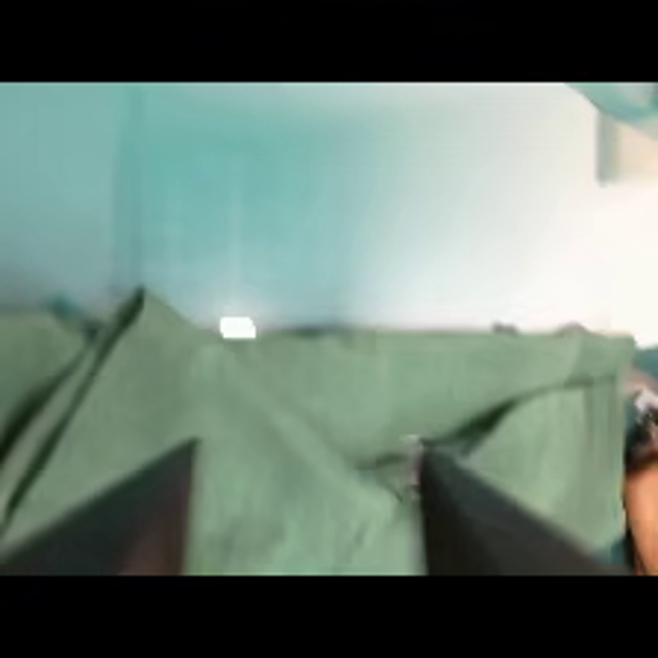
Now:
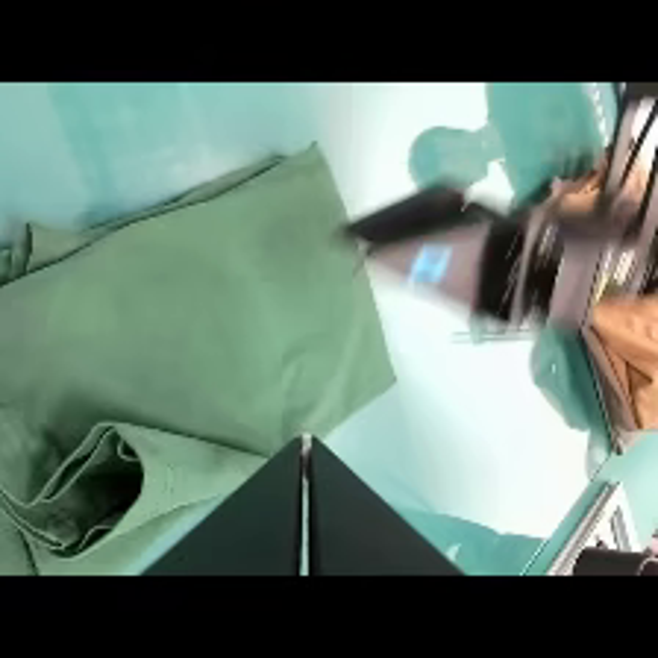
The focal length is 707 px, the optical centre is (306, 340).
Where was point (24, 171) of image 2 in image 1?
[166, 230]
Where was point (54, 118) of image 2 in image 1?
[219, 183]
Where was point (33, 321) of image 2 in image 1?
[111, 419]
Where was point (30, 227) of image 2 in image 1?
[151, 298]
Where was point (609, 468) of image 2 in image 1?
out of view
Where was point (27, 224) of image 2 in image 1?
[147, 294]
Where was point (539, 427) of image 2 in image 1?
out of view
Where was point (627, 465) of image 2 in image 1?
out of view
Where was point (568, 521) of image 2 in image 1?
out of view
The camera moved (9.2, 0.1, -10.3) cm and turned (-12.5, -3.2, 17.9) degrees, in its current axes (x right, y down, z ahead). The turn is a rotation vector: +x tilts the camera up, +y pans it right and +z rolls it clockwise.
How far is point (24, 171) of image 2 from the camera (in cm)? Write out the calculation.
Match in image 1: (166, 230)
Lens distortion: small
Corrected for the turn = (166, 230) rotated by (12.5, 3.2, -17.9) degrees = (147, 114)
Shift in x = 147 - 24 = 123 px
Pixels from centre = 147 - 306 = -159 px
Depth = (focal length · move right - pixels from centre · move ahead) / shift = (707 · 9.2 - (-159) · (-10.3)) / 123 = (6504.4 - 1637.7) / 123 = 4866.7 / 123 = 39.6 cm
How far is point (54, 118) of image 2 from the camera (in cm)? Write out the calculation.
Match in image 1: (219, 183)
Lens distortion: small
Corrected for the turn = (219, 183) rotated by (12.5, 3.2, -17.9) degrees = (182, 46)
Shift in x = 182 - 54 = 128 px
Pixels from centre = 182 - 306 = -124 px
Depth = (focal length · move right - pixels from centre · move ahead) / shift = (707 · 9.2 - (-124) · (-10.3)) / 128 = (6504.4 - 1277.2) / 128 = 5227.2 / 128 = 40.8 cm
